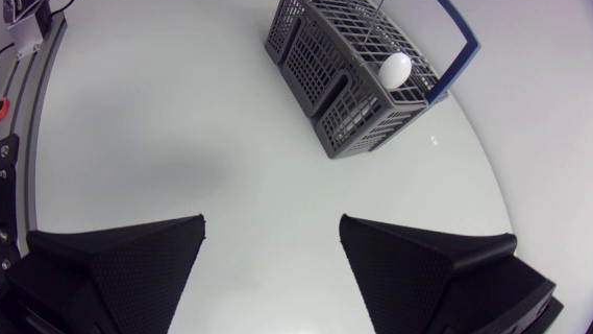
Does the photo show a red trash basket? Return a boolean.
False
